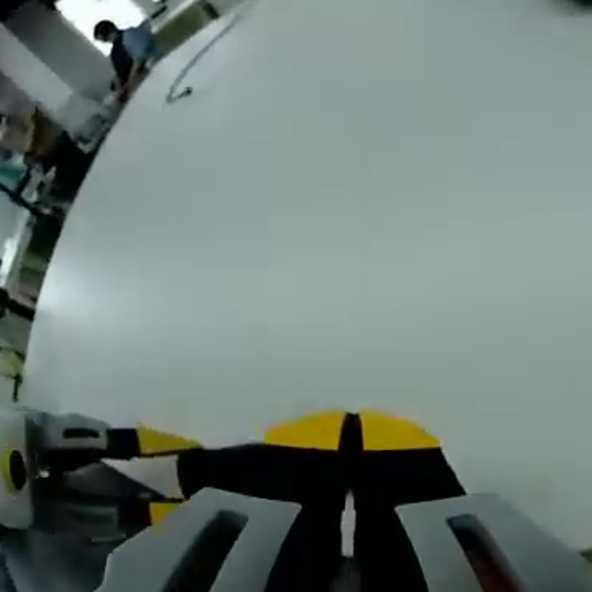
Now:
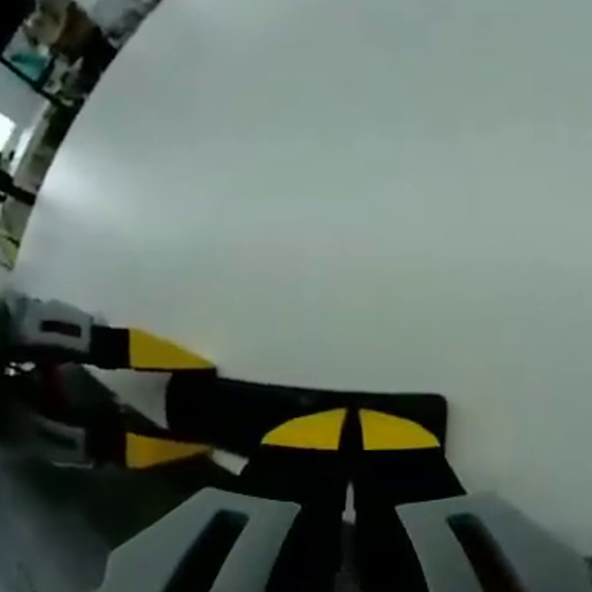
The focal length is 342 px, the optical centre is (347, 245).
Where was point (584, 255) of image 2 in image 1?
[476, 323]
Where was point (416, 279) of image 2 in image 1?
[348, 366]
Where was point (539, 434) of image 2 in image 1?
[461, 467]
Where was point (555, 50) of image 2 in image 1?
[446, 139]
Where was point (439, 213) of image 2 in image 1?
[358, 312]
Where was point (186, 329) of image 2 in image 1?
[189, 424]
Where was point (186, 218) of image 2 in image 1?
[174, 335]
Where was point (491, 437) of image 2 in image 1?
hidden
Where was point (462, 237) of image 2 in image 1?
[377, 328]
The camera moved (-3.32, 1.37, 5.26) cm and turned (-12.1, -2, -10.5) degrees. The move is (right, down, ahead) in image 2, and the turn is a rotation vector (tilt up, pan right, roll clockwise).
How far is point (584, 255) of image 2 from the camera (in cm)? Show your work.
Same point in image 1: (476, 323)
Lens distortion: too large to triangulate
Depth by eye ≈ 12.3 cm
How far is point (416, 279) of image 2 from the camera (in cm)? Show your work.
Same point in image 1: (348, 366)
Lens distortion: small
Without the rotation = (348, 366) rotated by (12.1, 2, 10.5) degrees = (345, 289)
Shift in x = 345 - 416 = -71 px
Pixels from centre = 345 - 347 = -2 px
Depth = (focal length * move right - pixels from centre * move ahead) / shift = (342 * (-3.32) - (-2) * 5.26) / (-71) = (-1135.44 - (-10.52)) / (-71) = -1124.92 / (-71) = 15.8 cm
